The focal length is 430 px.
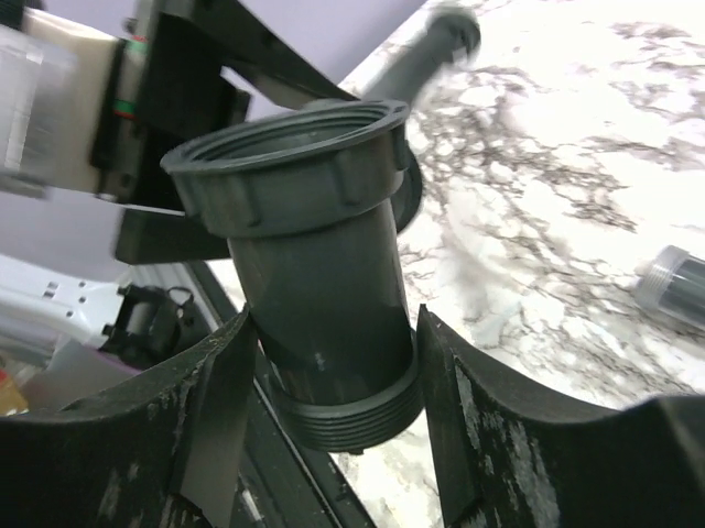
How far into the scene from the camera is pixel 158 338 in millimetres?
493

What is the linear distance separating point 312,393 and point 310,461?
14.47 inches

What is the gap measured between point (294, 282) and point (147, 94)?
105 millimetres

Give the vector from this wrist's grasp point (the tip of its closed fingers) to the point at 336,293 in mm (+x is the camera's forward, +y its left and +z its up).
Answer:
(-29, -1, 12)

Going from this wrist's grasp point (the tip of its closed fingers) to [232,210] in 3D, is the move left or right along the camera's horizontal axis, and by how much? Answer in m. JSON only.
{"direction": "left", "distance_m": 0.024}

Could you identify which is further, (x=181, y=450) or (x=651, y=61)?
(x=651, y=61)

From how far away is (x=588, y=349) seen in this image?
0.39 m

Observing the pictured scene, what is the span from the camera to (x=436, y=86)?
656 millimetres

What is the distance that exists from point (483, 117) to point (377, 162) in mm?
534

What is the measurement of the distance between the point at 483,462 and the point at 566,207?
0.45 m

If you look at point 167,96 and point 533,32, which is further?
point 533,32

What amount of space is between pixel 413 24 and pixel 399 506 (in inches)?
29.50

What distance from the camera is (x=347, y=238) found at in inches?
4.53

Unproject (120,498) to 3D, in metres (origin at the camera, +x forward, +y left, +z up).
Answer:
(0.064, 0.035, -0.035)

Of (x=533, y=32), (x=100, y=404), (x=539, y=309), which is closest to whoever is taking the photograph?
(x=100, y=404)

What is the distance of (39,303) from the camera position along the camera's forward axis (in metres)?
0.43

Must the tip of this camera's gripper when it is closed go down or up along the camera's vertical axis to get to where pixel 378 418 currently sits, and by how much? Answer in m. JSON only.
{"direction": "down", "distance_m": 0.028}

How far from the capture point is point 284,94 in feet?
0.70

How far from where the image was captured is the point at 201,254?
0.19 m

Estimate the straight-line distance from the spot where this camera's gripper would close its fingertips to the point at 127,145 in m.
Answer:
0.11

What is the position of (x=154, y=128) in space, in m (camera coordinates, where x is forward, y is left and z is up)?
(0.173, 0.081, 0.056)

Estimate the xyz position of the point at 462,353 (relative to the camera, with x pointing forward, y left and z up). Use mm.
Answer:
(103, -25, -21)

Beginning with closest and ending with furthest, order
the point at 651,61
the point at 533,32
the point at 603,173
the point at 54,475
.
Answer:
the point at 54,475
the point at 603,173
the point at 651,61
the point at 533,32

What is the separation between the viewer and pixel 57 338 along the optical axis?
75.6 cm

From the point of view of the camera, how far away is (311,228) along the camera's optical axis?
0.355ft

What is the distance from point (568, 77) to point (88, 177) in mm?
581

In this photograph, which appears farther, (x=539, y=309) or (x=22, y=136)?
(x=539, y=309)
